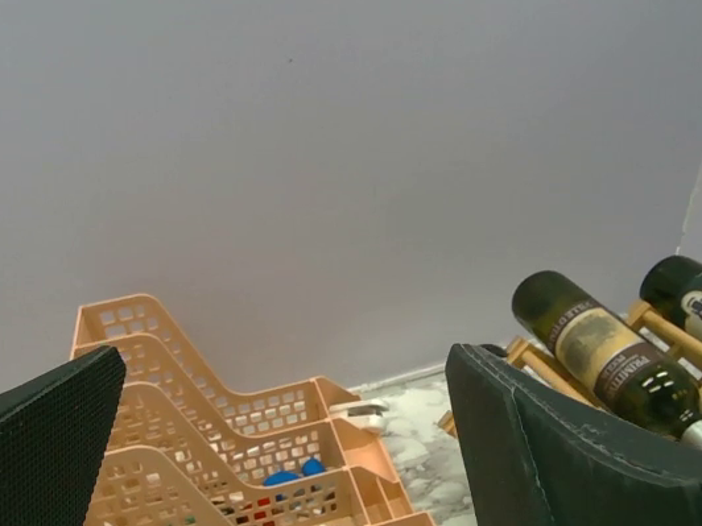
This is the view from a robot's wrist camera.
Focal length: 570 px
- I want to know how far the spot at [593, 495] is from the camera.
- Roughly 3.1 inches from the viewpoint.
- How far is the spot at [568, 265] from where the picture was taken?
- Looks like 36.3 inches.
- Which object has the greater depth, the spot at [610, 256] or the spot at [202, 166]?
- The spot at [610, 256], it's more distant.
